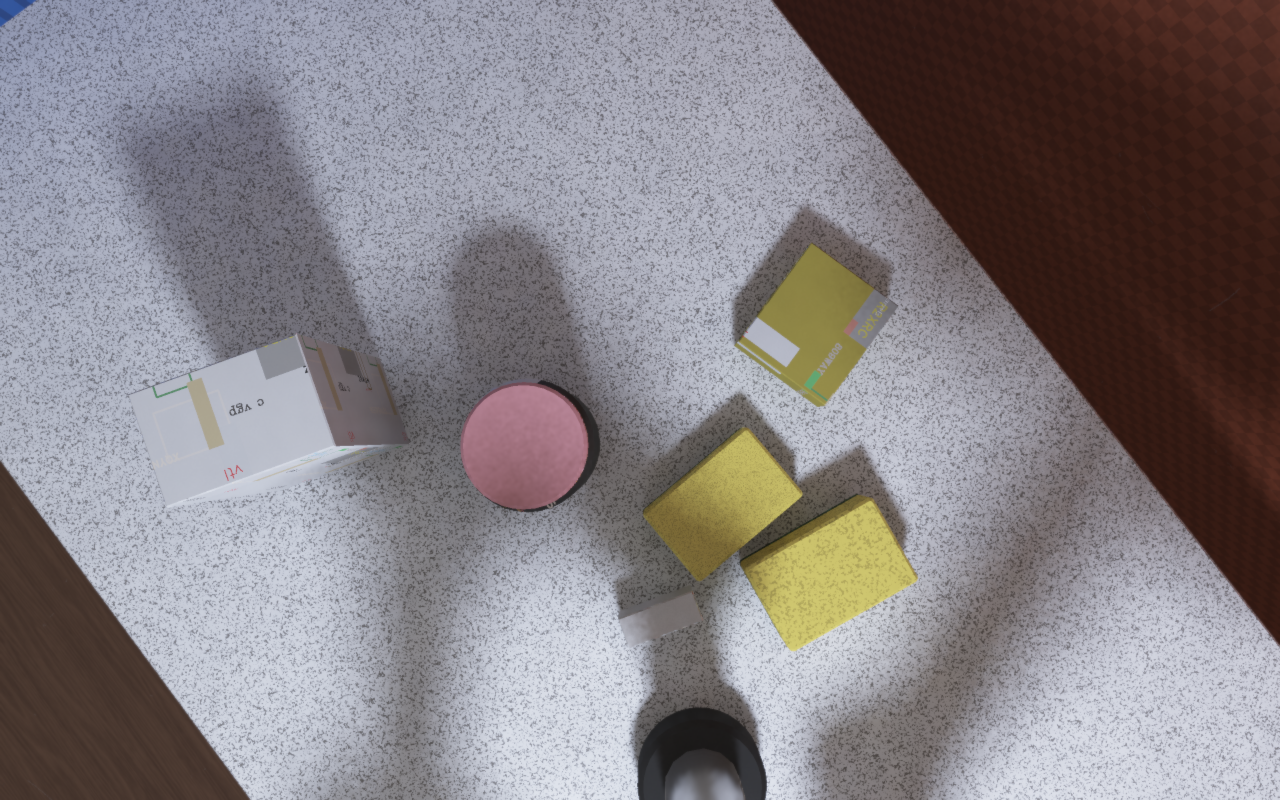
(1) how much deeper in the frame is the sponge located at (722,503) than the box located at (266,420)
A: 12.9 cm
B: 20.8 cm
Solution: A
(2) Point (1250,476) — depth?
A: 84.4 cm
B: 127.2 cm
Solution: A
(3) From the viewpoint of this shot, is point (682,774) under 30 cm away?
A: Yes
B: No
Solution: B
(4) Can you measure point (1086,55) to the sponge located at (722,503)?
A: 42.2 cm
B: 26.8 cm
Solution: A
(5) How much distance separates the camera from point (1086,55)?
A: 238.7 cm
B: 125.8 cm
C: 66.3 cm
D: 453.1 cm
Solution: C
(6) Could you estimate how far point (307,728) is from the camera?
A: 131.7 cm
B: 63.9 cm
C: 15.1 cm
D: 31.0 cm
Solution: B
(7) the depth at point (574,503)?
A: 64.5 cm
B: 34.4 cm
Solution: A
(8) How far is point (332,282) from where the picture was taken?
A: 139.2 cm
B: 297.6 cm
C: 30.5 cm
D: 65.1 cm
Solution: D
